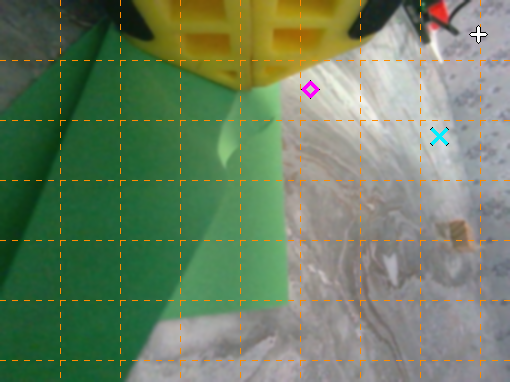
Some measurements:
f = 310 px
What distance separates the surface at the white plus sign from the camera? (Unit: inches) 24.9 inches
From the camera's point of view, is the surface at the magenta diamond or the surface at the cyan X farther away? The surface at the cyan X
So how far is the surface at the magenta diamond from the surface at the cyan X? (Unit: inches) 14.0 inches
